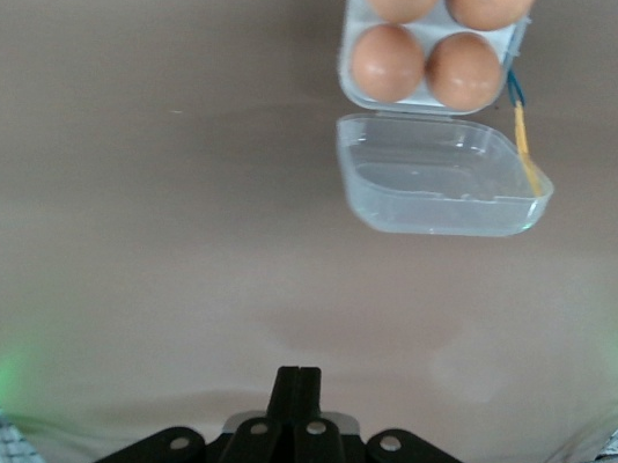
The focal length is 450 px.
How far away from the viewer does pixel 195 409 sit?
558 millimetres

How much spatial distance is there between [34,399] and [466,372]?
0.504 meters

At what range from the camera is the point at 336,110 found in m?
0.315

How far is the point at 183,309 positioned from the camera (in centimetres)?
44.0

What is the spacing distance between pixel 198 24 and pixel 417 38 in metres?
0.134

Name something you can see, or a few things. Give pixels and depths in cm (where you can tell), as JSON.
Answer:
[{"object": "tray", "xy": [352, 50], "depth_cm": 24.6}, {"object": "lid", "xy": [446, 178]}]

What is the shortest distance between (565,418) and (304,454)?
0.666 metres

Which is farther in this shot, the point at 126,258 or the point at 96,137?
the point at 126,258

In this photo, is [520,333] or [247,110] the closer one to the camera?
[247,110]

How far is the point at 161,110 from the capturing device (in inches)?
12.22

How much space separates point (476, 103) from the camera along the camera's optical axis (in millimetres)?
253

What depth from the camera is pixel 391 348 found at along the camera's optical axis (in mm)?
492

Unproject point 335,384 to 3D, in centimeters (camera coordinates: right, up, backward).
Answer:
(3.1, -18.1, -53.3)

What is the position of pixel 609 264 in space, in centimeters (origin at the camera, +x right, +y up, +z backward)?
(29.1, -3.2, -42.0)

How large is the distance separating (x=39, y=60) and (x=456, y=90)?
0.844ft

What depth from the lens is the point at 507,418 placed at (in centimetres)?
61.0

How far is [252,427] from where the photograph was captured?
118 millimetres

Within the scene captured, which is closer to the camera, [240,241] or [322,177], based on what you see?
[322,177]
